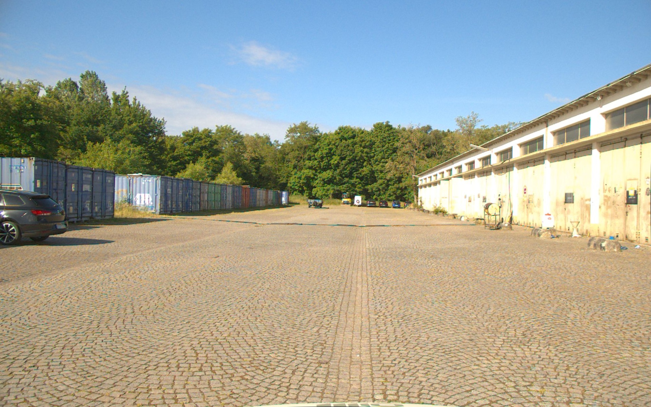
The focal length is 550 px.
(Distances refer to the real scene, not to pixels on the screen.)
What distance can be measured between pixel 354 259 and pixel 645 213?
11.1m

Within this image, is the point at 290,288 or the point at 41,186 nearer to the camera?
the point at 290,288

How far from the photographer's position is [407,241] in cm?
2098

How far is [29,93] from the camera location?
60754 millimetres

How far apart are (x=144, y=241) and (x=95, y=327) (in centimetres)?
1228

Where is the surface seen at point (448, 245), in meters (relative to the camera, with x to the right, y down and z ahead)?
(4.02, 1.47, 18.70)

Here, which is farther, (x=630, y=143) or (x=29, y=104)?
(x=29, y=104)

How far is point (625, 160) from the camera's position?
20.2 meters

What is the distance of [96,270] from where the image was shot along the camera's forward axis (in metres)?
10.9

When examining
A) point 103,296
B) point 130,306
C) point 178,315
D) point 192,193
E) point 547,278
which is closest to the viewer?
point 178,315

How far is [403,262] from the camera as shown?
1359 cm

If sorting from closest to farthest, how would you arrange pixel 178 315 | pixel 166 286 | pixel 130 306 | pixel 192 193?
pixel 178 315 < pixel 130 306 < pixel 166 286 < pixel 192 193

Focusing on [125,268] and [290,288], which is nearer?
[290,288]

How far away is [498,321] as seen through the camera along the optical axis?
6880 mm

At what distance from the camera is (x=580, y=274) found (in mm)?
11169

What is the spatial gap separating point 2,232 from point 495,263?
42.7ft

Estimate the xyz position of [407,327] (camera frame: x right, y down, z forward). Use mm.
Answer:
(941, 1490, 6738)

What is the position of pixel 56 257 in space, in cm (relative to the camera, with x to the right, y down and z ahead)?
(-646, 129, 1288)

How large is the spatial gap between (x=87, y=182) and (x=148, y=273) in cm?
1889

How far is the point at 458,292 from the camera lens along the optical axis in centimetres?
905

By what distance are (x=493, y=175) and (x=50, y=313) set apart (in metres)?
37.1

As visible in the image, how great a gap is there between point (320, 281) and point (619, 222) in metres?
15.2

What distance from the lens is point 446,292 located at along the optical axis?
357 inches
